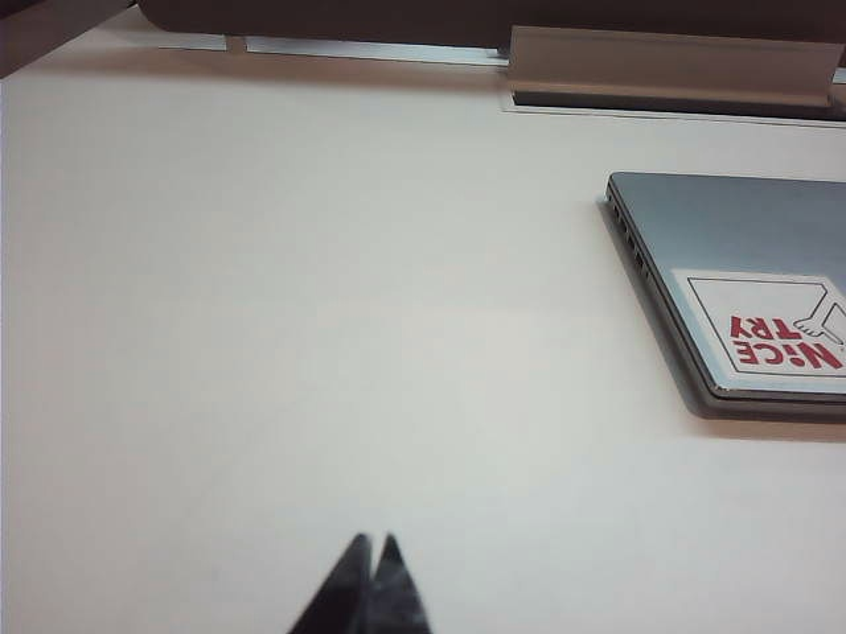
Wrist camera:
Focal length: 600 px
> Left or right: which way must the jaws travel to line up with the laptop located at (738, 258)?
right
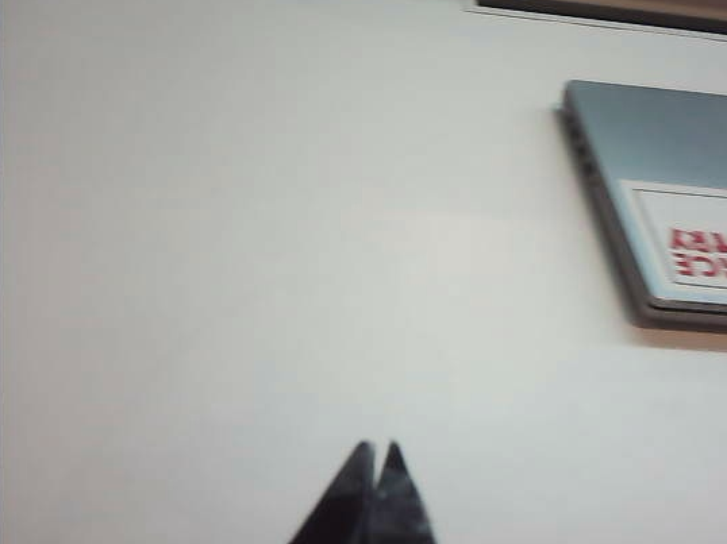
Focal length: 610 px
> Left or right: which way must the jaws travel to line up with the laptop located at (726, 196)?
right
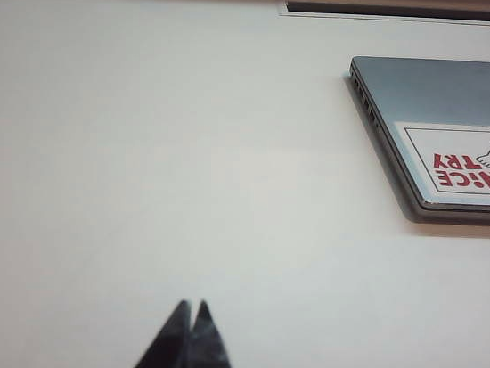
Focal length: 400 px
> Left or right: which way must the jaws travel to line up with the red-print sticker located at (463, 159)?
right
